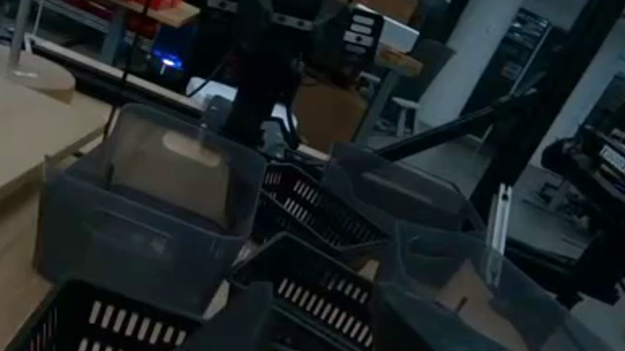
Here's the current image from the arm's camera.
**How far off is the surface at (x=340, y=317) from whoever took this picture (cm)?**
40.5 centimeters.

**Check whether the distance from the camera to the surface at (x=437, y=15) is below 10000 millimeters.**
Yep.

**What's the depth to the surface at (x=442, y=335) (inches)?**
3.1 inches.

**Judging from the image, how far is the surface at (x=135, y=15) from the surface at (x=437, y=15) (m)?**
2.631 meters.

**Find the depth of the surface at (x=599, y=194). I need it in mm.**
780 millimeters.

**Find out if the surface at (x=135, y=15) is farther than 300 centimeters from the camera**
Nope.

